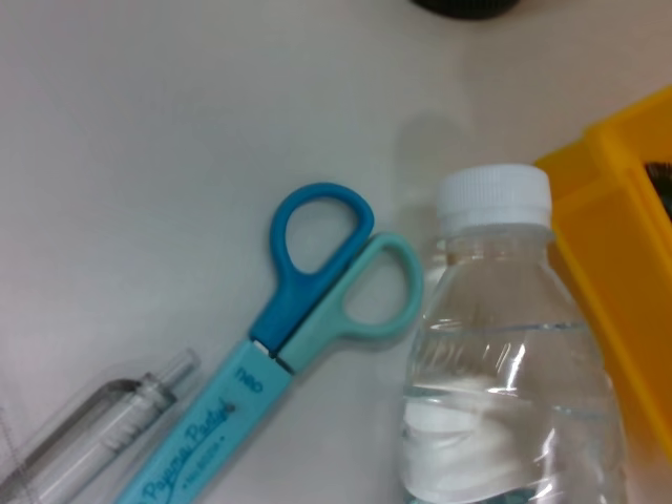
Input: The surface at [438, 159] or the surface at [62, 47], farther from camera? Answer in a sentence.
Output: The surface at [438, 159] lies farther out.
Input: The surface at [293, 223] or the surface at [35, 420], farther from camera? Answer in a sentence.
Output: The surface at [293, 223] lies farther out.
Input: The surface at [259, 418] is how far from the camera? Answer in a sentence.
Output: The camera is 17.3cm from the surface at [259, 418].
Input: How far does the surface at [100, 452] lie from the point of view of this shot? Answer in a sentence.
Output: The camera is 15.6cm from the surface at [100, 452].
